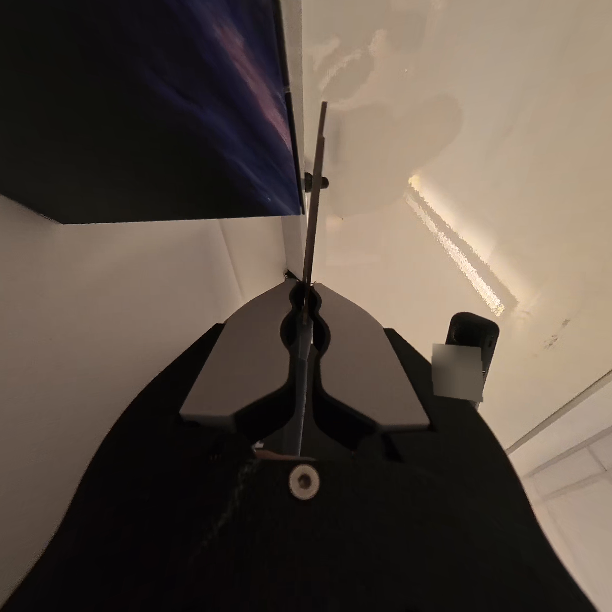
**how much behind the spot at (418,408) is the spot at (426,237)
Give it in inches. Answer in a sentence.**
The gap is 22 inches.

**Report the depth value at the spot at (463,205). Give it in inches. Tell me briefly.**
About 23 inches.

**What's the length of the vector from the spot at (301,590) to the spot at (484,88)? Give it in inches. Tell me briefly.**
About 26 inches, straight-line.

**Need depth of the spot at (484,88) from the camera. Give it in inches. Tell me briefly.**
Depth: 17 inches.

